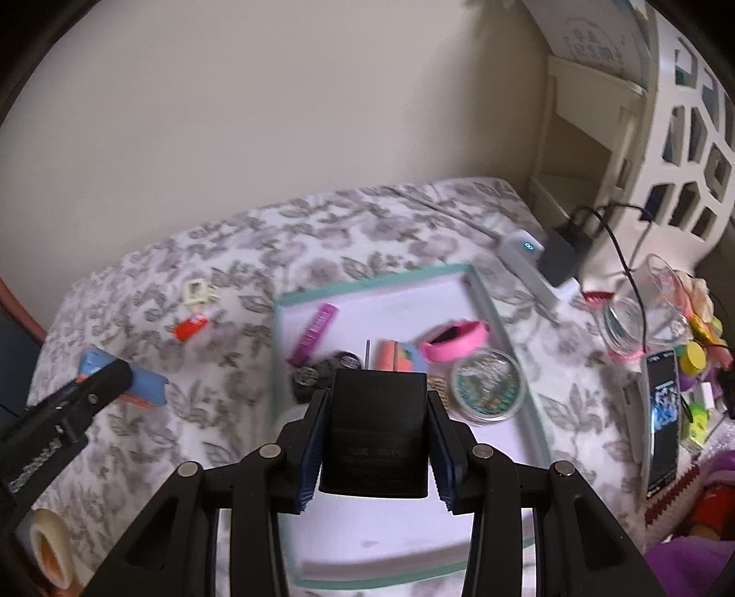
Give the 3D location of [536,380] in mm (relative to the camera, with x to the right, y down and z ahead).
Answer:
(167, 57, 249)

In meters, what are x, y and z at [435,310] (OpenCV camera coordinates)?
(0.069, -0.014, 0.306)

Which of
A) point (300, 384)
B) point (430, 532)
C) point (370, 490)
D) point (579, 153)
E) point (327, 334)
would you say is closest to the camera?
point (370, 490)

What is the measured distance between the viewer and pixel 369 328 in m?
0.302

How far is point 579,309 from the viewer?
28.6cm

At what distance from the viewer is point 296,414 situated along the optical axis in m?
0.231

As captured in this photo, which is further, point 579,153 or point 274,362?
point 579,153

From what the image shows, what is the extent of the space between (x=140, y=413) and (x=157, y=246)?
1.297ft

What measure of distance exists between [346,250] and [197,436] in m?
0.301

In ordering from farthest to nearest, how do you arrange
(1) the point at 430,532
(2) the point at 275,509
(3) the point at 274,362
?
(3) the point at 274,362 > (1) the point at 430,532 > (2) the point at 275,509

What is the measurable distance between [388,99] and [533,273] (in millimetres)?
354

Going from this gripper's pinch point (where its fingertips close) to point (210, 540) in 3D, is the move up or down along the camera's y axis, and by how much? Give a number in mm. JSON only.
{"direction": "down", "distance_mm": 22}

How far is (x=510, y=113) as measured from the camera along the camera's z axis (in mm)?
364

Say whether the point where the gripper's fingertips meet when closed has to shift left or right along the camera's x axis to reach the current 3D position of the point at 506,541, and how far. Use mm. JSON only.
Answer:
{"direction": "right", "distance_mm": 28}

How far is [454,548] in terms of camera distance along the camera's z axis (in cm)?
17.5

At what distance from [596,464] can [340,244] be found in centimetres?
41.7

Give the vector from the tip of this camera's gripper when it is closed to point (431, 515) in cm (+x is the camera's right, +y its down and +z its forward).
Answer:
(4.8, 12.4, 6.5)

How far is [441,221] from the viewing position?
1.277ft

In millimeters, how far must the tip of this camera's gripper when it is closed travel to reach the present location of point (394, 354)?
132

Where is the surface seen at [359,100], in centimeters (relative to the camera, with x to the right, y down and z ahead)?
(-2.2, -36.2, 35.5)

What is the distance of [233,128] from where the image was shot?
14.09 inches

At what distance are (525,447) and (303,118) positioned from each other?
54.3 cm

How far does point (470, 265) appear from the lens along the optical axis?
0.301 metres

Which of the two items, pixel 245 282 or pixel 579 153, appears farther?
pixel 579 153

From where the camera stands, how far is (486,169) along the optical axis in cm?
46.2

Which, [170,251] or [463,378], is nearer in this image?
[463,378]

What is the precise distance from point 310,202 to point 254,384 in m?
0.325
